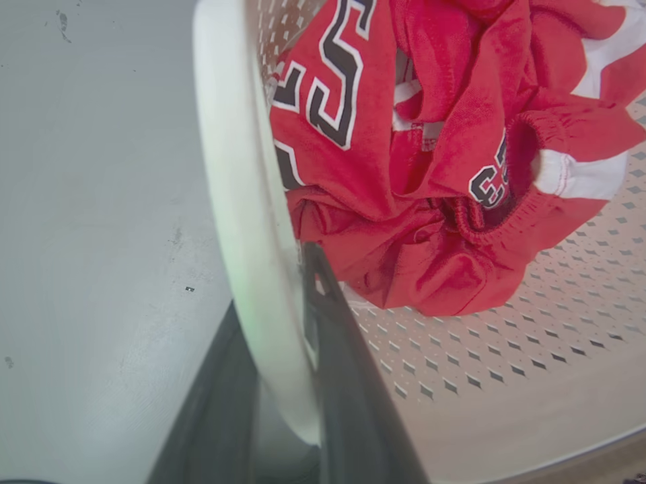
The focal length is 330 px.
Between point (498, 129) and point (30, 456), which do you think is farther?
point (30, 456)

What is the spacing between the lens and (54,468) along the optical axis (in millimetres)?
389

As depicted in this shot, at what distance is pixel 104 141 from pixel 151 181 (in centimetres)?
7.7

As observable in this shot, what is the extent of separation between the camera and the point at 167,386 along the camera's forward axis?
410 mm

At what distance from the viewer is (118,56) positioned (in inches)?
15.14

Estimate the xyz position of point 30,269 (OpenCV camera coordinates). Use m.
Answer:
(-0.365, 0.036, 0.378)

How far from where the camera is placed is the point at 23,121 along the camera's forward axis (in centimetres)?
37.0

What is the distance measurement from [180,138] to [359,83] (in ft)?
1.021

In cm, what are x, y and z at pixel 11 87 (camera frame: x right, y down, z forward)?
(-39.1, -19.5, 36.5)

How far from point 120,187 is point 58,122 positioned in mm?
112

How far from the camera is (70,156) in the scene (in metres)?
0.382

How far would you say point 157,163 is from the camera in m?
0.401

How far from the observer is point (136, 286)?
39.9cm

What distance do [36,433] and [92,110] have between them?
0.420 meters

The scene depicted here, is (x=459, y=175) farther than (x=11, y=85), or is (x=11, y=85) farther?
(x=11, y=85)

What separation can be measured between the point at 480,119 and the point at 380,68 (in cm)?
7.5

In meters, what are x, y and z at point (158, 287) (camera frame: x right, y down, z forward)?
(-0.208, 0.058, 0.403)

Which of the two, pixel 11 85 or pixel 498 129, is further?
pixel 11 85

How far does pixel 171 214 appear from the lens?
1.328ft

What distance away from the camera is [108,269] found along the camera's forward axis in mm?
392

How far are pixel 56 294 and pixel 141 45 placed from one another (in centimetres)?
33.4
